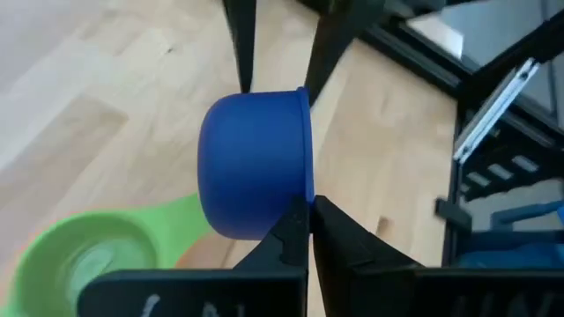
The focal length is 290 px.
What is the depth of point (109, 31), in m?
0.296
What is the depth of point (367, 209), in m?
0.323
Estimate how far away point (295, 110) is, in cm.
11.7
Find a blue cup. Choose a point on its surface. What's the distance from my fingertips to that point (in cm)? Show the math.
Where the fingertips would meet: at (310, 211), depth ≈ 11.0 cm
Blue cup: at (256, 157), depth ≈ 11.0 cm
Forward = object depth - fingertip depth = 11.0 - 11.0 = 0.0 cm
Right of the fingertips ≈ -2.1 cm
Down from the fingertips ≈ -2.1 cm
Distance = sqrt(forward^2 + right^2 + down^2) = sqrt(0.0^2 + (-2.1)^2 + (-2.1)^2) = 3.0 cm
